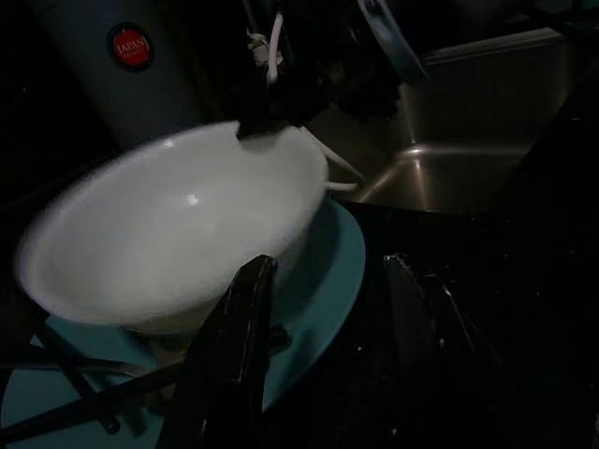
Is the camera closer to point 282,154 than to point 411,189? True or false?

True.

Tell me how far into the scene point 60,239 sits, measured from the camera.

Roughly 7.7 inches.

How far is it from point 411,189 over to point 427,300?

Roughly 25.4 inches.

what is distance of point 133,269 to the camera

Roughly 8.7 inches.

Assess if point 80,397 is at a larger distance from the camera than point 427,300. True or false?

True.

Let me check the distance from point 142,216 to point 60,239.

Roughly 2.1 inches.

